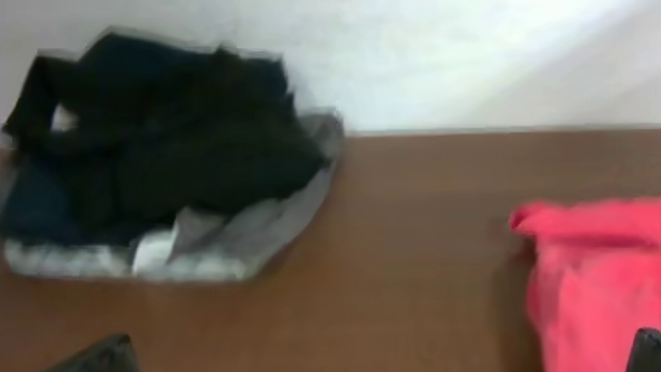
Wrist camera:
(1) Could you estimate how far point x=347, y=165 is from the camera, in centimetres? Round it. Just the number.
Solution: 56
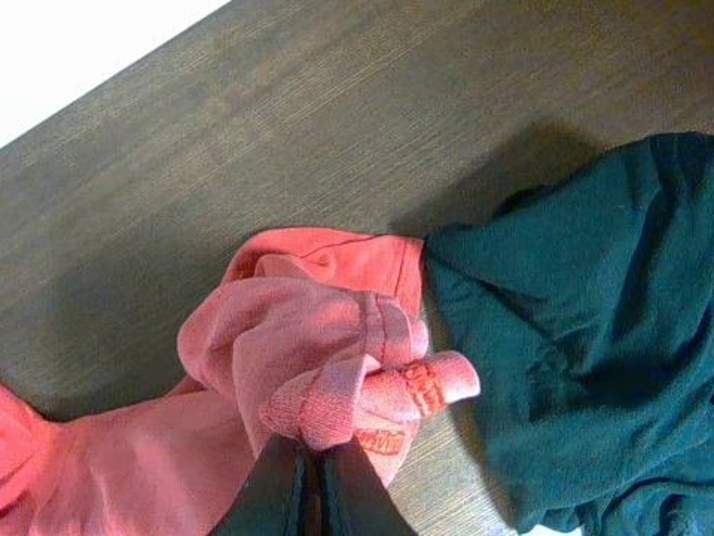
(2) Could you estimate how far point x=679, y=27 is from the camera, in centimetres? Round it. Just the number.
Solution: 45
